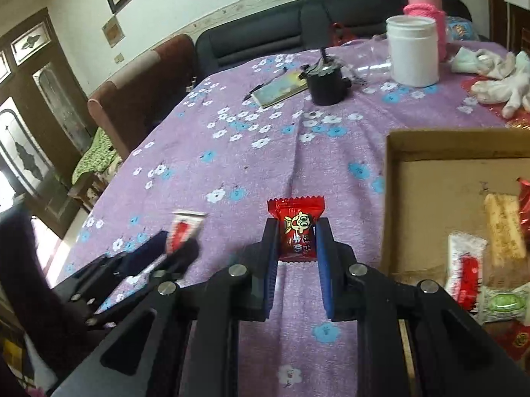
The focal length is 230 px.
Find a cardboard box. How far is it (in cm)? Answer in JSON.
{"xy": [467, 142], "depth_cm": 19.2}
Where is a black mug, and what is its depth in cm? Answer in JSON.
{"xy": [328, 85], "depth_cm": 33.6}
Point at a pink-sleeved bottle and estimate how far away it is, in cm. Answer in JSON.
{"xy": [425, 7], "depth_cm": 30.2}
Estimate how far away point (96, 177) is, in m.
1.40
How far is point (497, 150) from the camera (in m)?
0.18
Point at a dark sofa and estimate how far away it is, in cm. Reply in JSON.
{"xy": [261, 37], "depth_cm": 131.3}
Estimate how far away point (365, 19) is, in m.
1.12
